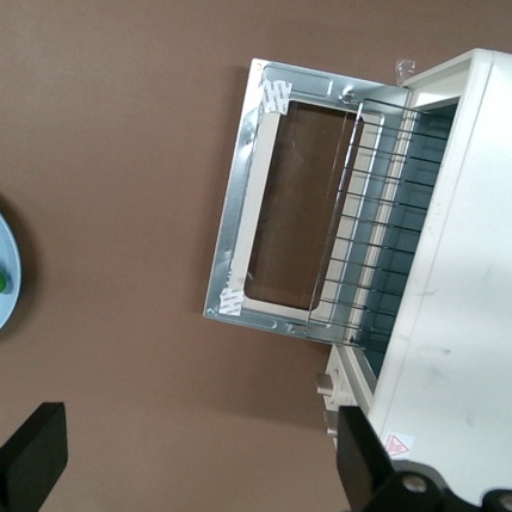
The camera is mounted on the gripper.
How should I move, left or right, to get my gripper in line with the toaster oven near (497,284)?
Right.
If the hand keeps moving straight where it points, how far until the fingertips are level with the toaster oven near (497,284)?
0.183 meters more.
